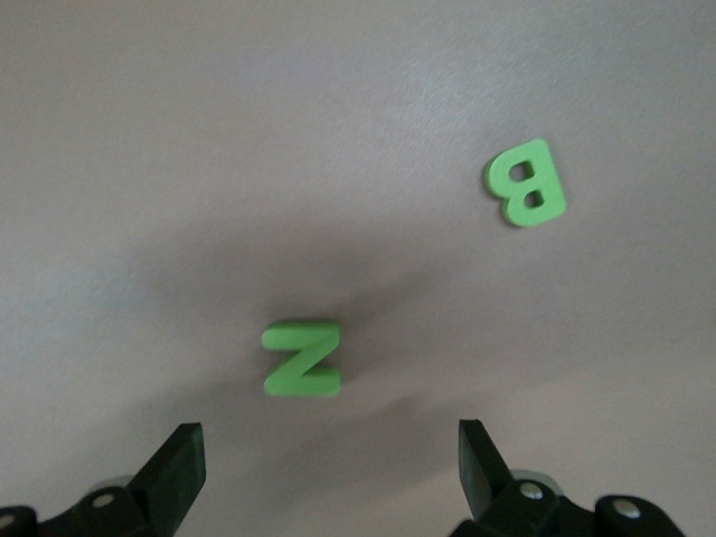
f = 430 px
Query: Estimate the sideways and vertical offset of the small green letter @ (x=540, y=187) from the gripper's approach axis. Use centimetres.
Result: 8.0 centimetres right and 9.1 centimetres up
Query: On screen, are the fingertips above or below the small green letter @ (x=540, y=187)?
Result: below
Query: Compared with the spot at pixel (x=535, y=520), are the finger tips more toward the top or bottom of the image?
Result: top
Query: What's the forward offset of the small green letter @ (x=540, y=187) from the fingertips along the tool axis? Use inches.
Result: 0.4 inches
